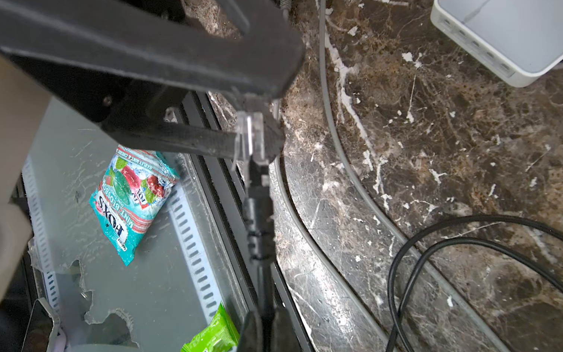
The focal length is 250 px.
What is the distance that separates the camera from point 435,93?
0.24 meters

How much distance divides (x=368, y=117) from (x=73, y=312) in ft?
1.92

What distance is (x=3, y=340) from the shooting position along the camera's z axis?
50.0 cm

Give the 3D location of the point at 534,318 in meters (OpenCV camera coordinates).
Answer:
(0.202, 0.107, 0.210)

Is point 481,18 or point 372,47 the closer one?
point 481,18

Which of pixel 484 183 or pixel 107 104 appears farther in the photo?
pixel 484 183

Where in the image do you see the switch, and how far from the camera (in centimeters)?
(530,9), 20.4 centimeters

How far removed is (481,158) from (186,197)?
33.4 cm

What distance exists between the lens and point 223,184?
12.91 inches

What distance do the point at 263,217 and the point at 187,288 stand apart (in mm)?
318

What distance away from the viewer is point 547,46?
199 millimetres

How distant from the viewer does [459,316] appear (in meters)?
0.23

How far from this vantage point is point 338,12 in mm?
283

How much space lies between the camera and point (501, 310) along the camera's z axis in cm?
21.8

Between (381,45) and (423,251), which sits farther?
(381,45)

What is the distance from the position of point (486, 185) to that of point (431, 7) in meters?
0.16

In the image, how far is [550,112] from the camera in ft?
0.70

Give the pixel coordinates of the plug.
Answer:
(251, 135)

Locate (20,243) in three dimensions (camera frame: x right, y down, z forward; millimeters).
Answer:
(-91, 22, 82)

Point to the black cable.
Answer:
[258,230]
